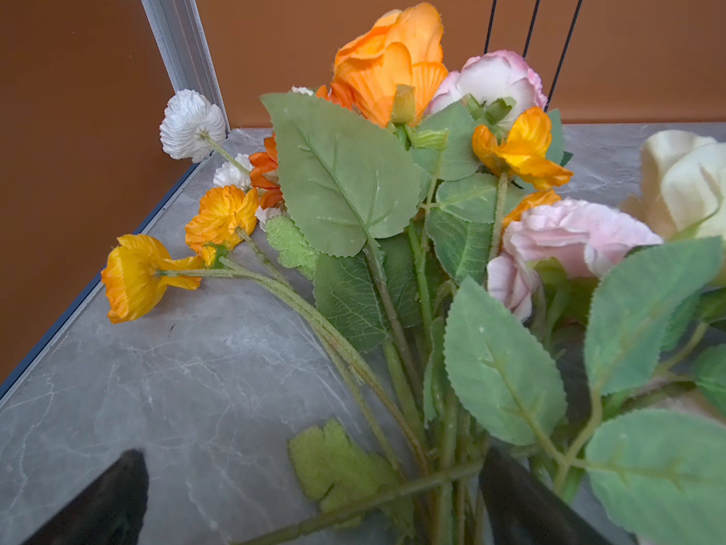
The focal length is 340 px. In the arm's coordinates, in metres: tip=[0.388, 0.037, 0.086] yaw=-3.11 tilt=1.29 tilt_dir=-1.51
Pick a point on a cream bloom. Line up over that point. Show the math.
Cream bloom: pixel (193, 118)
Going straight down, the gripper lands at: (336, 534)
Error right in the picture ≈ -0.105 m
Error up in the picture ≈ 0.258 m
Picture right, in the arm's axes = (cos(yaw), sin(yaw)) = (cos(-3.11), sin(-3.11)) = (-1.000, -0.032)
Picture up, in the arm's axes = (-sin(yaw), cos(yaw)) = (0.032, -1.000)
Move = error right · picture right + error up · picture up = -0.105 · (-1.000, -0.032) + 0.258 · (0.032, -1.000) = (0.113, -0.255) m
Target = tip + move = (0.388, 0.037) + (0.113, -0.255) = (0.501, -0.218) m
Length of the move = √(0.113² + (-0.255)²) = 0.279 m
Lined up to begin with (within 0.02 m)? 0.279 ≥ 0.02, so no
